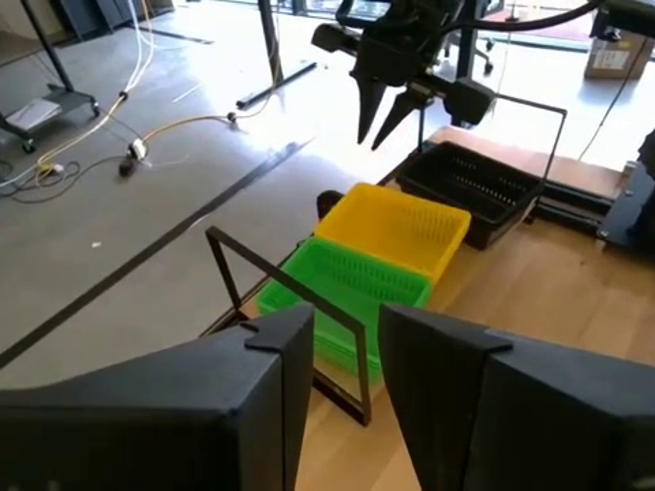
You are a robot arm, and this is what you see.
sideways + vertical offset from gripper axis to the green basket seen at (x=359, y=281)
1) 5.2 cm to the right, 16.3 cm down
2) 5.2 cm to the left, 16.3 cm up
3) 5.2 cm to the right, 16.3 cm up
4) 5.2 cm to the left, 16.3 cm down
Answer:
1) 5.2 cm to the right, 16.3 cm down
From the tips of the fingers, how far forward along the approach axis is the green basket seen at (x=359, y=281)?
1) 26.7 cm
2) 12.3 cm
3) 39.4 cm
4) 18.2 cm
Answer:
3) 39.4 cm
